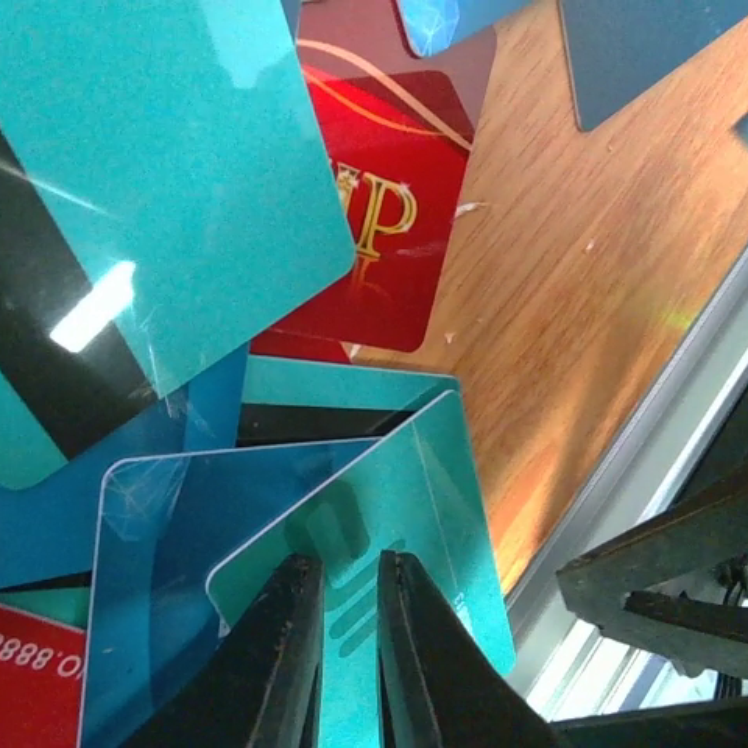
Fingertips to the teal credit card at pixel (407,494), what's the distance, in centimetres? Leave out the unit.
=> 2.2
In the approach direction, what's the distance between the fingertips and the red gold-lettered card at pixel (398,116), in centimetres? Leave out the unit.
=> 2.7
Gripper-frame vertical error to the red gold-lettered card at pixel (398,116), in centimetres? Leave out the unit. Use signs: + is down.
=> -6.6
